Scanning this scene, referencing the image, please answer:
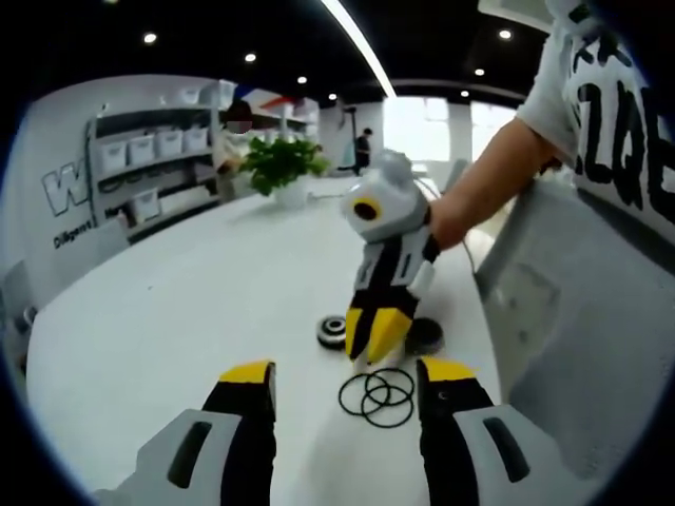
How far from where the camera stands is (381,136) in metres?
4.335

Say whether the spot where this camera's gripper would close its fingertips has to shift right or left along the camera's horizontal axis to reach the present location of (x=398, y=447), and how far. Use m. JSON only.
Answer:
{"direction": "right", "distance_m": 0.037}

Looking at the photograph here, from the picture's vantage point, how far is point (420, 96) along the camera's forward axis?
3675 mm

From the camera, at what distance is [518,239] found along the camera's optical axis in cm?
25.7

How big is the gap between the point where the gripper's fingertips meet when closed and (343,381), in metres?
0.086

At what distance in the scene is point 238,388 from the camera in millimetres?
73

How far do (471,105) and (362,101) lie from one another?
244.8 centimetres

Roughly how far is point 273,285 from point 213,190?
2.692m

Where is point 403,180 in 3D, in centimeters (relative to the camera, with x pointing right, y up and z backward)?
(5.9, 7.7, -20.4)

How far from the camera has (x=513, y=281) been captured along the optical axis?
0.826 feet

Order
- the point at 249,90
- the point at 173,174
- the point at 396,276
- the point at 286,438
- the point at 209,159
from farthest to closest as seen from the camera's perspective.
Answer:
1. the point at 249,90
2. the point at 209,159
3. the point at 173,174
4. the point at 396,276
5. the point at 286,438

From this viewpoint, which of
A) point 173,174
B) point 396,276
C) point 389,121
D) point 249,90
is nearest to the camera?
point 396,276

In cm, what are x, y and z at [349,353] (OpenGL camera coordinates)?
(0.6, -8.2, -18.4)

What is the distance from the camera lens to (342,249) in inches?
17.94

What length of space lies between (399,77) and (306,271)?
4.608m

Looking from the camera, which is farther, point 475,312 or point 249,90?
point 249,90

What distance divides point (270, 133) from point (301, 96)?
1.429m

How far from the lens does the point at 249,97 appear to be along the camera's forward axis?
8.687 ft

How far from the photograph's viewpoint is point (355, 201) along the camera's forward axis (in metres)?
0.213

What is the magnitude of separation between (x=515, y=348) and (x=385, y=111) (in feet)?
16.994

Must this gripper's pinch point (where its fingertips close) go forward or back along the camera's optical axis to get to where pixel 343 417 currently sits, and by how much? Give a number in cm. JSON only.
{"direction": "forward", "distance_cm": 3.2}

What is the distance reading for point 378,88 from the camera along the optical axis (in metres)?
3.769

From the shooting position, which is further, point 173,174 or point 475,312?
point 173,174

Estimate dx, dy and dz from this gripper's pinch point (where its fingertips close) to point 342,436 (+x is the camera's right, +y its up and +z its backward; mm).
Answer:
(-4, -77, -16)

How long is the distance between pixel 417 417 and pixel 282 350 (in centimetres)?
15.1

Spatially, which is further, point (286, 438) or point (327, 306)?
point (327, 306)

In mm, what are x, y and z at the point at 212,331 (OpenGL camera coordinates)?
(-167, -93, -241)
